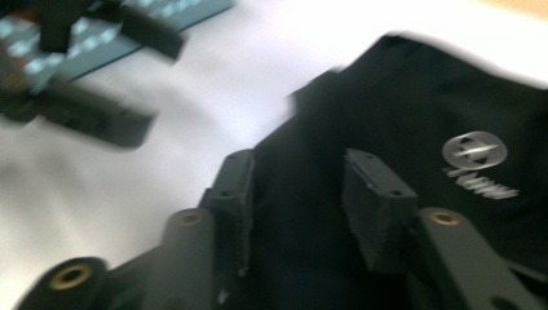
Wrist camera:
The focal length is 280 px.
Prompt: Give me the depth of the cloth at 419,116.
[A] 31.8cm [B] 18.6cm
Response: B

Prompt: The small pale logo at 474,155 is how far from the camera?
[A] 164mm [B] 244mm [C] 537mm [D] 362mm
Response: A

